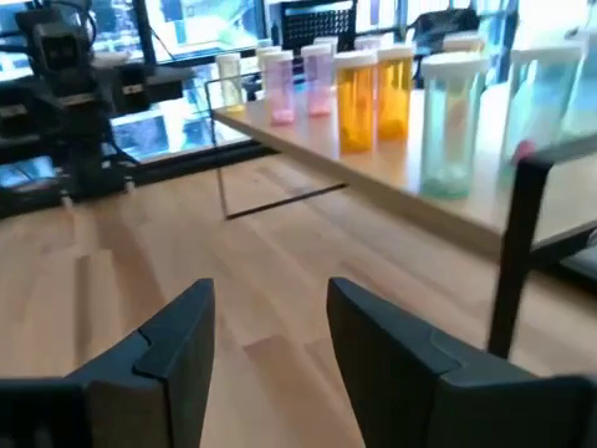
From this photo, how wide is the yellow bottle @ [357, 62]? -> About 2.2cm.
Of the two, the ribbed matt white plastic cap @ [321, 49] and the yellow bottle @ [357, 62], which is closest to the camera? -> The yellow bottle.
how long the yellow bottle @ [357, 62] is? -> About 6.1cm.
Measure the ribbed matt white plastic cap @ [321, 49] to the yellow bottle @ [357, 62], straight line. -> About 12.5cm.
